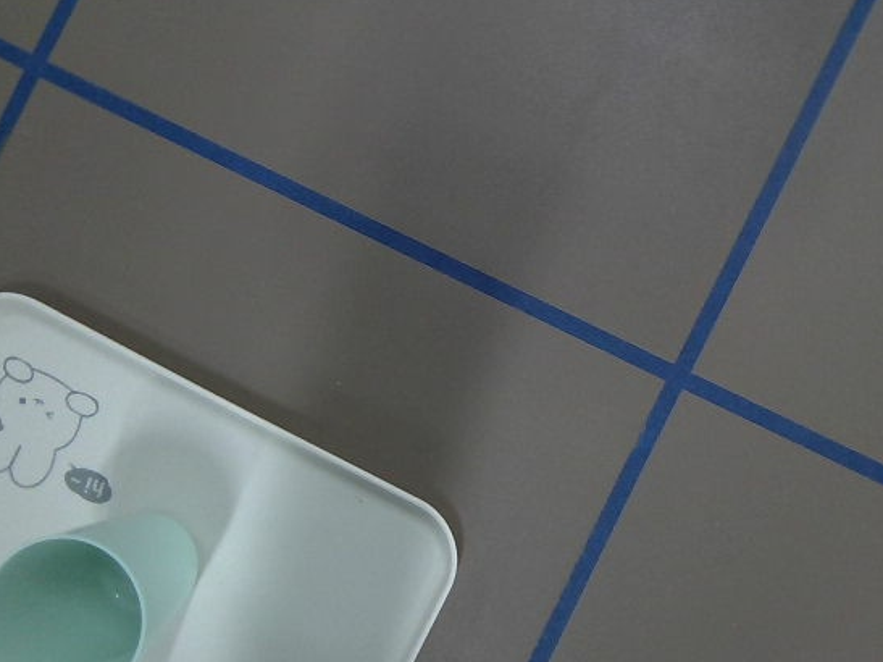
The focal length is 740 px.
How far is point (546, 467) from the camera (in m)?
0.41
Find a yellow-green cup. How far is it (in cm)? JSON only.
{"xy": [73, 607], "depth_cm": 38.1}
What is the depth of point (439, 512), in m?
0.41
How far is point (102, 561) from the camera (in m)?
0.41
